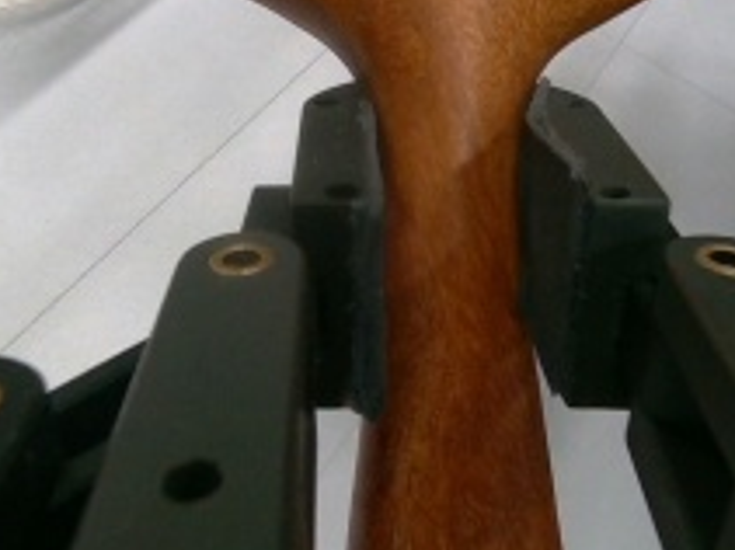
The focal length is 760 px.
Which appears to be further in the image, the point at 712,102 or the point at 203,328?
the point at 712,102

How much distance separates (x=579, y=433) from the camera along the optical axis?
23.3cm

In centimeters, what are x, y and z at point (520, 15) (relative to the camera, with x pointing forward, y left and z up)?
(8.3, -1.7, 2.9)

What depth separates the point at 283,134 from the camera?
26.7cm

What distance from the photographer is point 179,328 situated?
0.066 meters

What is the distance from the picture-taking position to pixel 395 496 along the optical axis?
85mm

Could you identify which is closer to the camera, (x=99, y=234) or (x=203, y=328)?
(x=203, y=328)

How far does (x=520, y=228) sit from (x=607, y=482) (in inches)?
6.39

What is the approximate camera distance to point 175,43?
0.916 ft

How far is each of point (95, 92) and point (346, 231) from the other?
219 millimetres

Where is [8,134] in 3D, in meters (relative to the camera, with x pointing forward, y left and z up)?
(0.249, 0.118, 0.047)

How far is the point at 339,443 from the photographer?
21.9 cm

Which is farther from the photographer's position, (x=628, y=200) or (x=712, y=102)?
(x=712, y=102)

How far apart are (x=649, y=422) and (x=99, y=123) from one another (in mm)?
226

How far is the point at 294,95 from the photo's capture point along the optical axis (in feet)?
0.906

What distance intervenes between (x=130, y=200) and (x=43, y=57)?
2.71 inches

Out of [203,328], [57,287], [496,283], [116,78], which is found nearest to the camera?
[203,328]

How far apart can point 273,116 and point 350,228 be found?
207 millimetres

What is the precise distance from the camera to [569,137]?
82 mm

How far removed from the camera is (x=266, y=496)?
5.2 centimetres

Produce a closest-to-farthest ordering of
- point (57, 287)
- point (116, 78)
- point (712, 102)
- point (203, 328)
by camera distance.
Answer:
point (203, 328), point (57, 287), point (116, 78), point (712, 102)

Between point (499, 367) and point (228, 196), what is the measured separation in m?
0.180

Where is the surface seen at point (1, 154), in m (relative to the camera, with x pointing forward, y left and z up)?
(0.245, 0.118, 0.039)
